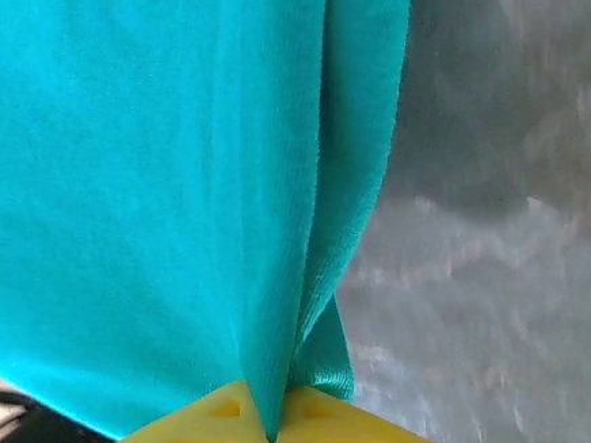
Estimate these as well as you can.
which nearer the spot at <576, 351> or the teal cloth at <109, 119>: The spot at <576, 351>
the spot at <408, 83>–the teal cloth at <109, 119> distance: 8.6 centimetres
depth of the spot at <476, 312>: 12.5 centimetres
